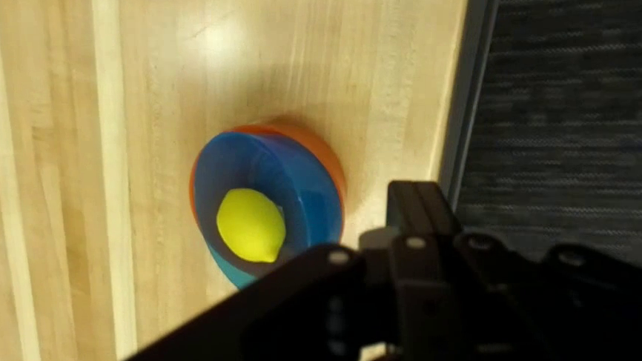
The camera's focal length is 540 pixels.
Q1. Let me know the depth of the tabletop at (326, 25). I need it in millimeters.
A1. Approximately 371 mm.

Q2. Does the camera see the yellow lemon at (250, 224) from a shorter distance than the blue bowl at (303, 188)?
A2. No

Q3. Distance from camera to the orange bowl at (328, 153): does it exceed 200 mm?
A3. Yes

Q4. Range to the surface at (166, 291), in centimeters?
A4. 51.3 cm from the camera.

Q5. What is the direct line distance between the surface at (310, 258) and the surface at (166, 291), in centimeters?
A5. Close to 42.8 cm.

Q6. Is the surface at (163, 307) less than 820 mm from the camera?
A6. Yes

